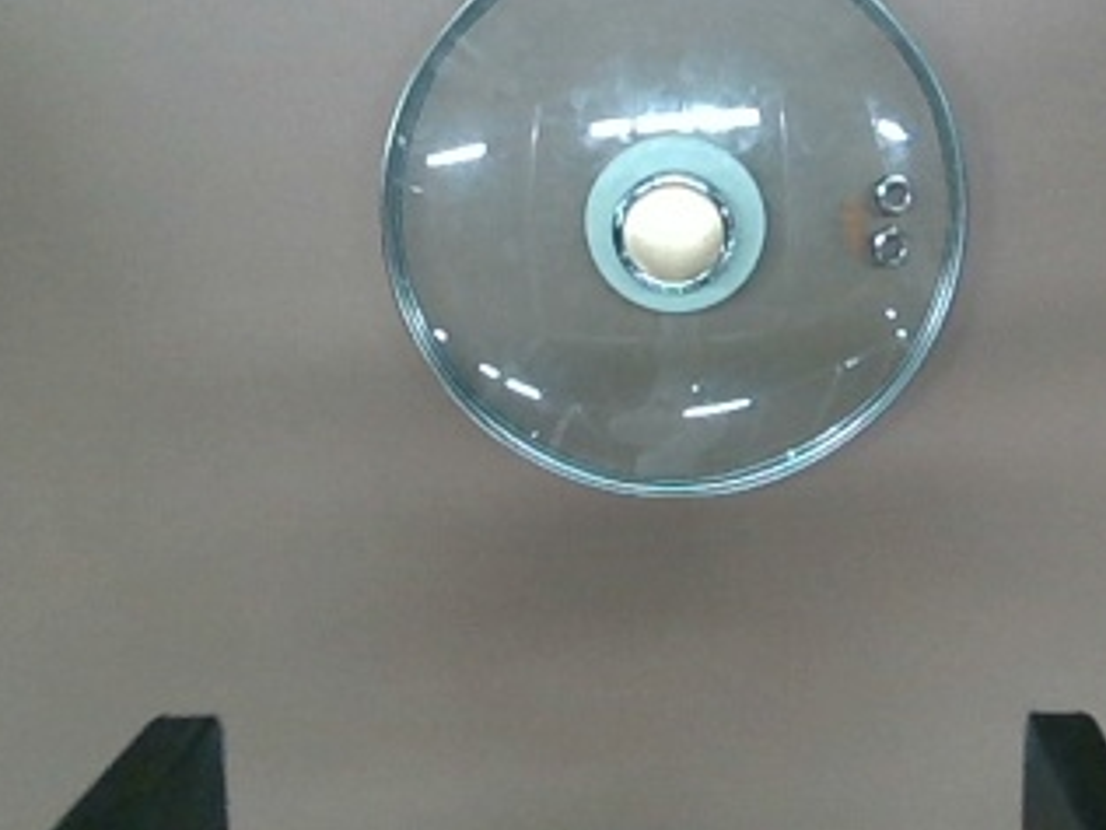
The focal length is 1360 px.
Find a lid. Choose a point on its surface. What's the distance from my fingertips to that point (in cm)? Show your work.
Where the fingertips would meet: pixel (629, 745), depth: about 16.4 cm
Lid: pixel (673, 204), depth: about 52.0 cm
Forward = object depth - fingertip depth = 52.0 - 16.4 = 35.6 cm
Right of the fingertips: about -0.5 cm
Down from the fingertips: about -7.3 cm
Straight-line distance = sqrt(forward^2 + right^2 + down^2) = sqrt(35.6^2 + (-0.5)^2 + (-7.3)^2) = 36.3 cm
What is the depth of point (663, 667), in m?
0.592
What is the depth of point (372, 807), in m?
0.600
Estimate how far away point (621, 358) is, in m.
0.572
